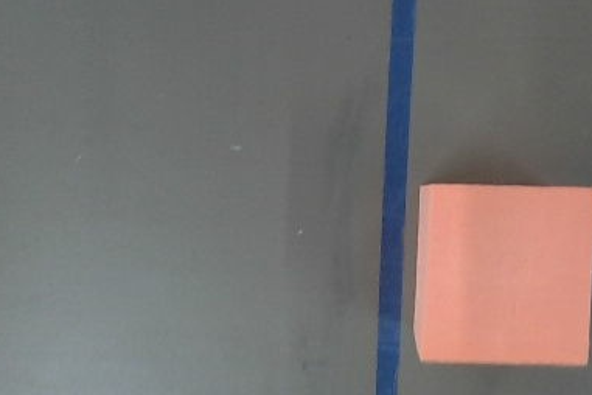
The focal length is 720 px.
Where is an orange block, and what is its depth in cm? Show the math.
Position in the image: (505, 251)
Opposite edges: (501, 362), (508, 185)
Size in the image = sqrt((508 - 501)**2 + (362 - 185)**2) = 177 px
Actual size ~ 6.1 cm
Distance from the camera = focal length * actual size / size in the image = 720 * 6.1 / 177 = 24.8 cm
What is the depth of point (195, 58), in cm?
30.0
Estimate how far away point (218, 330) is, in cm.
31.3
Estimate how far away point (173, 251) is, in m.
0.31
